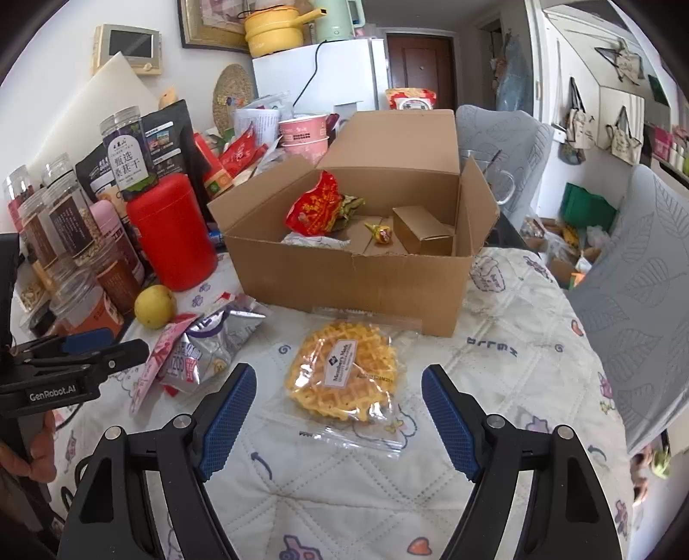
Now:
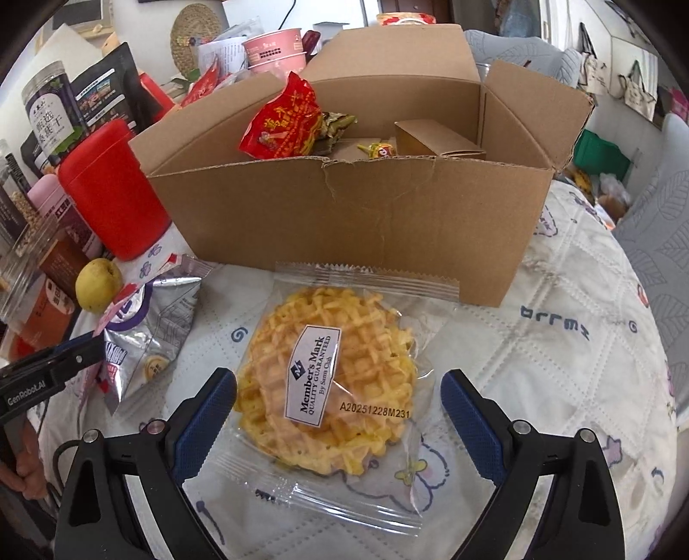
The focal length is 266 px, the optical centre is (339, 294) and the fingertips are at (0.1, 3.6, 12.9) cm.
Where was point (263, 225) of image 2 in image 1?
[310, 281]
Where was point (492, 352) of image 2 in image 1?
[445, 362]
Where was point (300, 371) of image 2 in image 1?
[334, 361]
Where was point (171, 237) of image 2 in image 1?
[219, 279]
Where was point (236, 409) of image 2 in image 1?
[289, 386]
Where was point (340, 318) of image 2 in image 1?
[355, 337]
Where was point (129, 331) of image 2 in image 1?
[205, 339]
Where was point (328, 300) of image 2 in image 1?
[349, 327]
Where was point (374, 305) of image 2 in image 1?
[375, 332]
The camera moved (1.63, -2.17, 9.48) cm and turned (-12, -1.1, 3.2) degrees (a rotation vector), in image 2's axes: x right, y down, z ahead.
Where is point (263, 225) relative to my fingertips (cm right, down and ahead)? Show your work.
Match in image 1: (310, 281)
Lens distortion: too large to triangulate
Depth ≈ 13.4 cm
Right of the camera ≈ -4.0 cm
Down from the camera ≈ -3.6 cm
Offset = (right, down, depth) - fingertips = (-4.0, -3.6, 13.4) - (0.1, 3.6, 12.9) = (-4.1, -7.2, 0.5) cm
If I closed now, would that point be between the fingertips? no
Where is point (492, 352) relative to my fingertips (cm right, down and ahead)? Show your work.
Match in image 1: (445, 362)
Lens distortion: noticeable, but triangulation still works here
With the camera's turn undone = (445, 362) rotated by (12, 1.1, -3.2) degrees = (450, 299)
Parallax in y = 299 - 352 = -53 px
Pixels from centre = 299 - 294 = 5 px
Depth = (focal length * move down - pixels from centre * move ahead) / parallax = (266 * (-2.17) - 5 * 9.48) / (-53) = (-577.22 - 47.4) / (-53) = -624.62 / (-53) = 11.8 cm
Right of the camera ≈ 7.9 cm
Down from the camera ≈ 3.0 cm
Offset = (right, down, depth) - fingertips = (7.9, 3.0, 11.8) - (0.1, 3.6, 12.9) = (7.8, -0.6, -1.1) cm
If I closed now, would that point be between the fingertips? no
